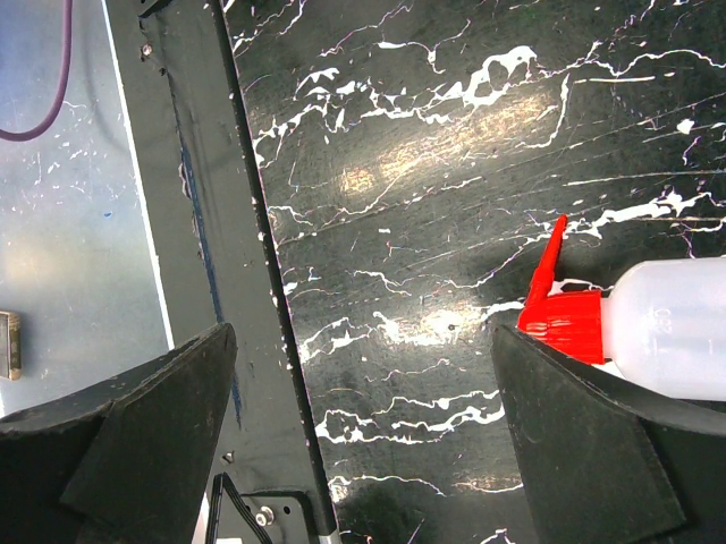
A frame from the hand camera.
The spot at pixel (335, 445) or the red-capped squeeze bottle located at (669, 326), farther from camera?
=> spot at pixel (335, 445)
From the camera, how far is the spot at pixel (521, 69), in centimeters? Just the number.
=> 24.3
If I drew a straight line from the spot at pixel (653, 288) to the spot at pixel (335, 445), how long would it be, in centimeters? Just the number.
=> 22.4
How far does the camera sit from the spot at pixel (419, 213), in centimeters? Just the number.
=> 27.5
